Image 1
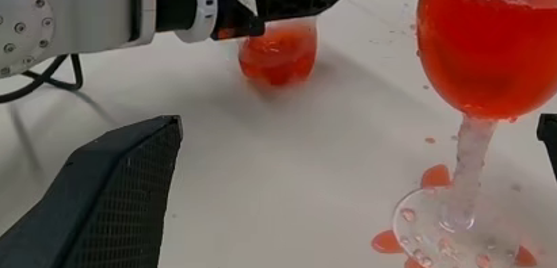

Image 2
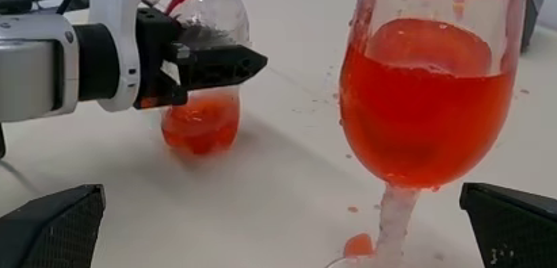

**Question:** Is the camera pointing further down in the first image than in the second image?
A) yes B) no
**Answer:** A

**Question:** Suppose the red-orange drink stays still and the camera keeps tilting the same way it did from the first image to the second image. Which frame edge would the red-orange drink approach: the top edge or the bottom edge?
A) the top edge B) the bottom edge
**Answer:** B

